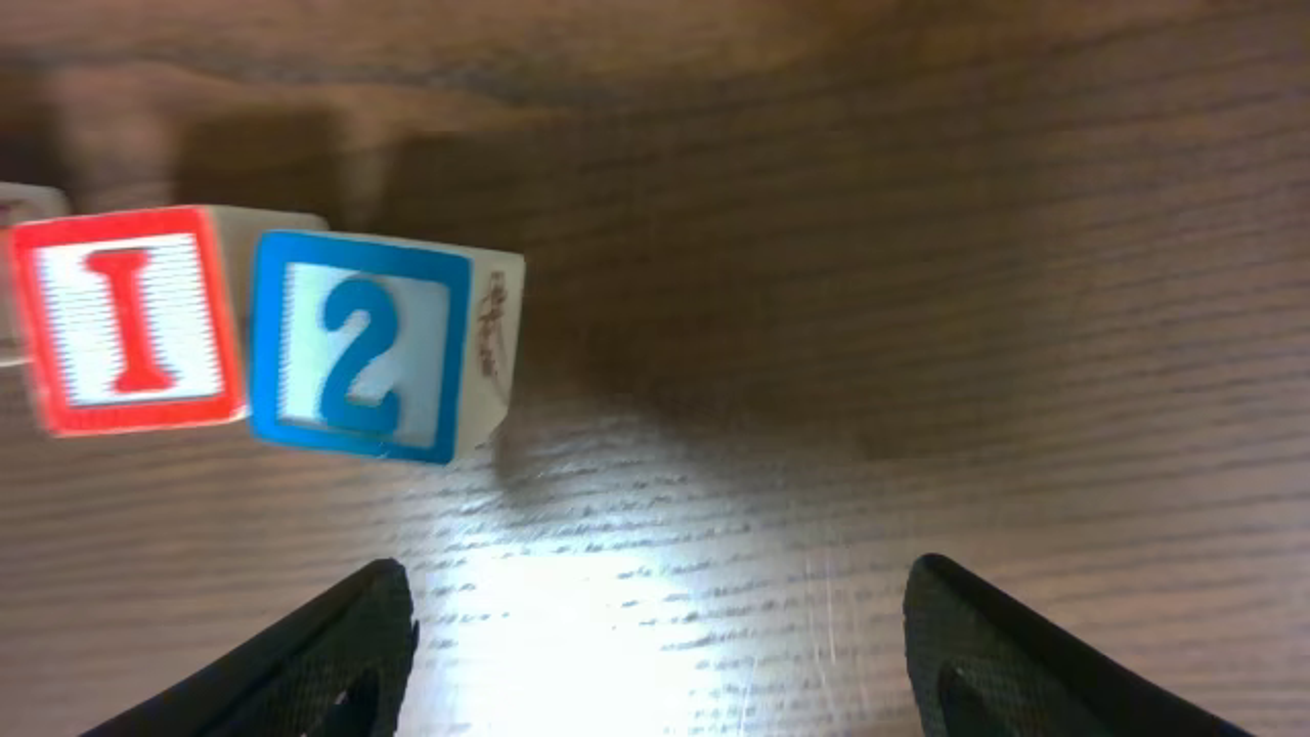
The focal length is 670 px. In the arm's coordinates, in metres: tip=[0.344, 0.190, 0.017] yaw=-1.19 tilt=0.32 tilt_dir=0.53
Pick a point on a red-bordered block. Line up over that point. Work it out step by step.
Red-bordered block: pixel (125, 310)
Where the gripper would land: (656, 536)
Error right in the picture: about -0.071 m
Error up in the picture: about 0.043 m
Picture right, in the arm's axes = (cos(yaw), sin(yaw)) = (cos(-1.19), sin(-1.19)) = (0.372, -0.928)
Picture up, in the arm's axes = (-sin(yaw), cos(yaw)) = (0.928, 0.372)
Move = error right * picture right + error up * picture up = -0.071 * (0.372, -0.928) + 0.043 * (0.928, 0.372) = (0.013, 0.082) m
Target = tip + move = (0.344, 0.190) + (0.013, 0.082) = (0.357, 0.272) m
Distance to move = sqrt(0.013^2 + 0.082^2) = 0.083 m
Lined up to begin with (within 0.02 m)? 0.083 >= 0.02, so no
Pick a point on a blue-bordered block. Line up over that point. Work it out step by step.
Blue-bordered block: pixel (383, 314)
Where the gripper would land: (656, 536)
Error right in the picture: about -0.035 m
Error up in the picture: about 0.043 m
Picture right, in the arm's axes = (cos(yaw), sin(yaw)) = (cos(-1.19), sin(-1.19)) = (0.372, -0.928)
Picture up, in the arm's axes = (-sin(yaw), cos(yaw)) = (0.928, 0.372)
Move = error right * picture right + error up * picture up = -0.035 * (0.372, -0.928) + 0.043 * (0.928, 0.372) = (0.027, 0.048) m
Target = tip + move = (0.344, 0.190) + (0.027, 0.048) = (0.371, 0.238) m
Distance to move = sqrt(0.027^2 + 0.048^2) = 0.055 m
Lined up to begin with (within 0.02 m)? 0.055 >= 0.02, so no
